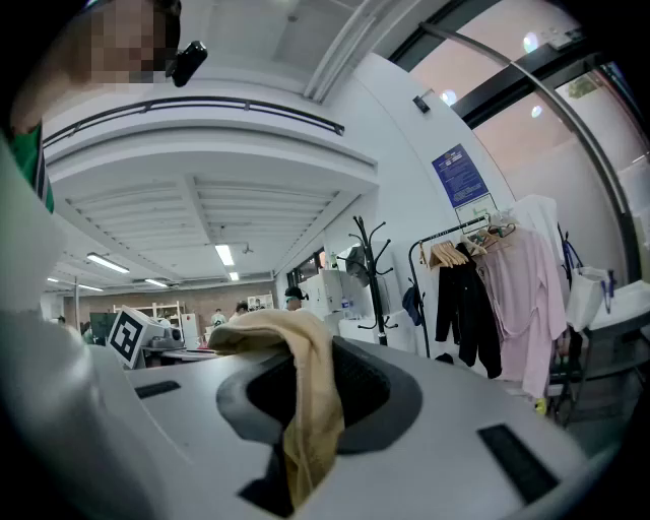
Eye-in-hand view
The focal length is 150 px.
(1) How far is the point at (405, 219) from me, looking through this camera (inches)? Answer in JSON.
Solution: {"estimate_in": 52.6}
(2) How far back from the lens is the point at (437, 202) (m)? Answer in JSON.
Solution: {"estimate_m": 1.053}
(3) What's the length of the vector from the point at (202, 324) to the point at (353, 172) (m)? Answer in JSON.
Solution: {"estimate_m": 6.201}
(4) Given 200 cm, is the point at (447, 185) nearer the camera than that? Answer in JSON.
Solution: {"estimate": true}
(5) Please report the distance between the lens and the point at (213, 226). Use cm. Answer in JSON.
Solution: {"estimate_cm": 214.8}
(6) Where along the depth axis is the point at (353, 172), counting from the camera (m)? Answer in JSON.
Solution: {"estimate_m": 1.417}
